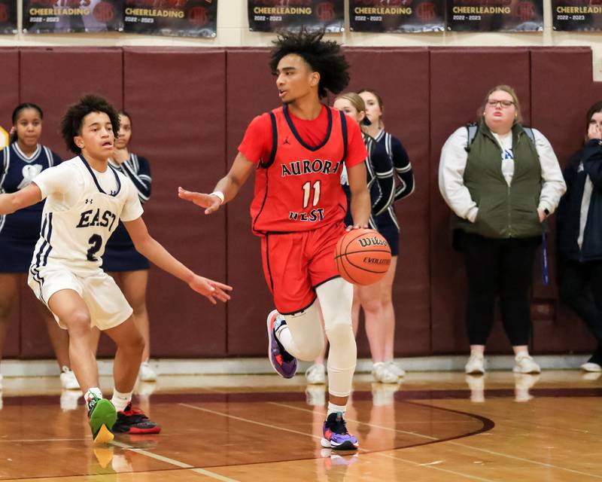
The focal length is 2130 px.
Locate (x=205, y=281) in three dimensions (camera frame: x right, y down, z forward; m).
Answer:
(-0.47, 0.20, 10.45)

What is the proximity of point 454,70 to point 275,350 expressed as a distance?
6685 mm

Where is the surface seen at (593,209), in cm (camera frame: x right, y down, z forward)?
(235, -25, 1716)

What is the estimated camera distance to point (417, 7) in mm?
17797

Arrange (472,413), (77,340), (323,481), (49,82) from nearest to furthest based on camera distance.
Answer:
(323,481)
(77,340)
(472,413)
(49,82)

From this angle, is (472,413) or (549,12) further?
(549,12)

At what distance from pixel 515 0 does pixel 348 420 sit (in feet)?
23.0

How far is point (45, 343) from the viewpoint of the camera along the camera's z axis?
16.8 meters

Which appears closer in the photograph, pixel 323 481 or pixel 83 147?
pixel 323 481

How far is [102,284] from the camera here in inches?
427

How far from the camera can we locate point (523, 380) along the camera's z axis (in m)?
15.9

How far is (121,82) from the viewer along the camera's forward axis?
1711 cm

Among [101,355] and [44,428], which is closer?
[44,428]

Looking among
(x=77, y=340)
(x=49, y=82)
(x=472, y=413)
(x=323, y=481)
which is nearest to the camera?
(x=323, y=481)

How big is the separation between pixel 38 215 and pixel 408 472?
7.41 metres

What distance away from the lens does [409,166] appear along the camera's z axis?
1596cm

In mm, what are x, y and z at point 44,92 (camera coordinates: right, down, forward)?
(-2043, -1182, 16969)

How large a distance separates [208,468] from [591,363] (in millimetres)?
8707

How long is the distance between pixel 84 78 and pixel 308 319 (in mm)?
7203

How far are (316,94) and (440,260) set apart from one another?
23.3ft

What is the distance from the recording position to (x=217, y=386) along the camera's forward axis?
15523 millimetres

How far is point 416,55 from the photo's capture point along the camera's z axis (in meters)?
17.5

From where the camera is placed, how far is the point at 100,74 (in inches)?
671
